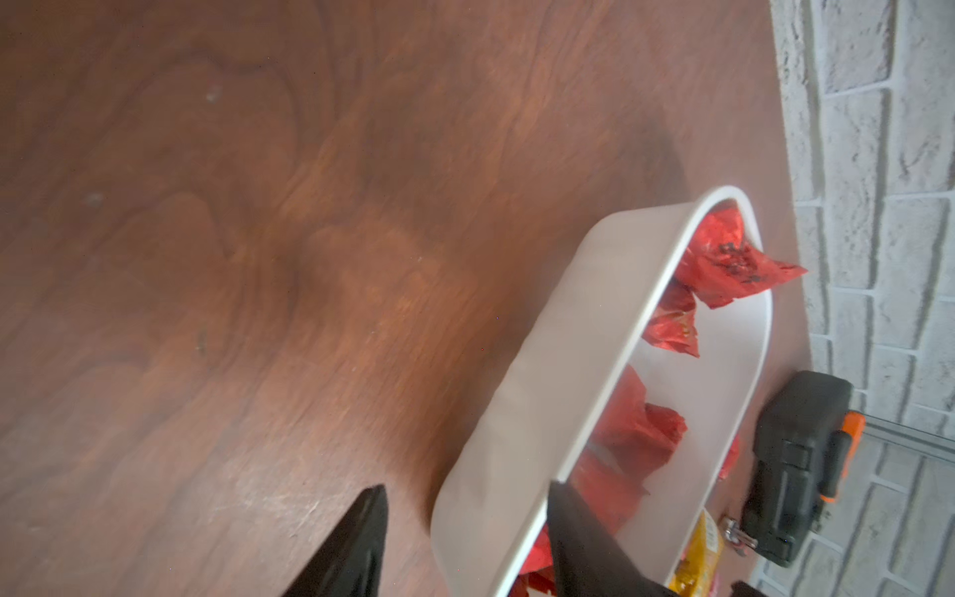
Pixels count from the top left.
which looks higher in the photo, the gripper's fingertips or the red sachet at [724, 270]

The red sachet at [724, 270].

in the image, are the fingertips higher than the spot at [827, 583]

Yes.

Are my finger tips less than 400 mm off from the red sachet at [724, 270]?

Yes.

